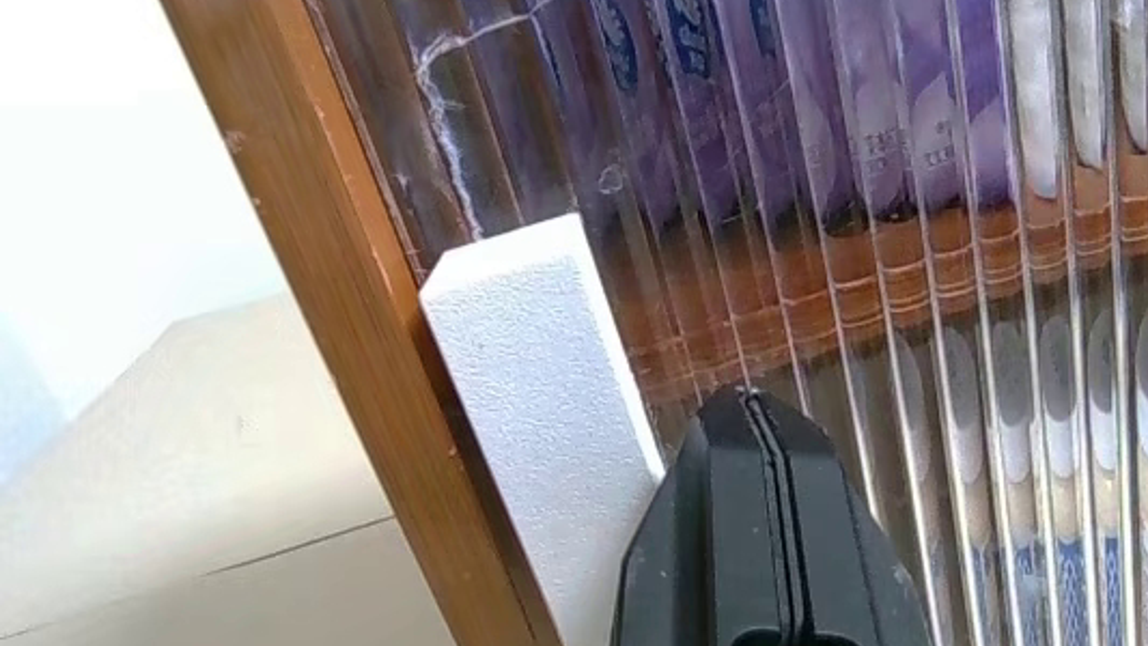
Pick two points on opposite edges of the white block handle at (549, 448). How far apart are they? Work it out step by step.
Physical size ~ 1.9 cm
Opposite edges: (489, 470), (645, 415)
Apparent size = sqrt((645 - 489)**2 + (470 - 415)**2) = 165 px
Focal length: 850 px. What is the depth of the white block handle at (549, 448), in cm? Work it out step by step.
Depth = focal length * physical size / apparent size = 850 * 1.9 / 165 = 9.8 cm
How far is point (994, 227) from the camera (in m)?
0.119
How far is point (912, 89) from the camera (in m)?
0.111
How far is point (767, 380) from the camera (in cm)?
11.8
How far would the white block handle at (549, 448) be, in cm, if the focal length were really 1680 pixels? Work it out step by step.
Depth = focal length * physical size / apparent size = 1680 * 1.9 / 165 = 19.3 cm
